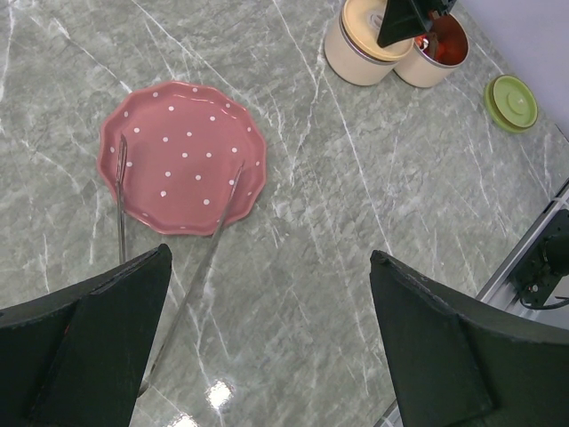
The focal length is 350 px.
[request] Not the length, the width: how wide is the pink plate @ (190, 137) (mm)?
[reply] About 191 millimetres, judging by the image.
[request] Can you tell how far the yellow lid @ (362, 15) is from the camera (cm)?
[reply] About 49.2 centimetres.
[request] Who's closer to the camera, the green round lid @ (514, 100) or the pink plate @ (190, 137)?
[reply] Looks like the pink plate.
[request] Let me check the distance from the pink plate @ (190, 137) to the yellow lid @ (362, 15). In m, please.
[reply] 0.301 metres or so.
